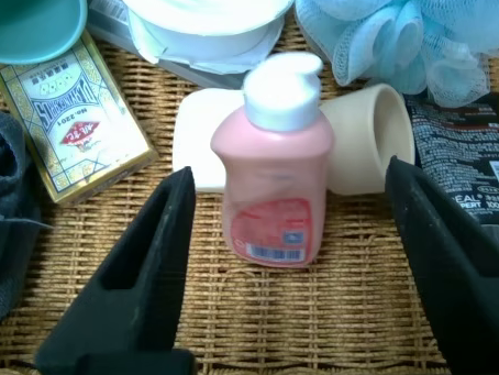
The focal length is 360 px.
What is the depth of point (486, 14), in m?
0.16
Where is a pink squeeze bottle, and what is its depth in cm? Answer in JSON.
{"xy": [274, 136], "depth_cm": 13.8}
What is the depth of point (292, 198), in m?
0.16
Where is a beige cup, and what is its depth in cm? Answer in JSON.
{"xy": [367, 114], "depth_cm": 16.3}
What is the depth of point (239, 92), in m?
0.20
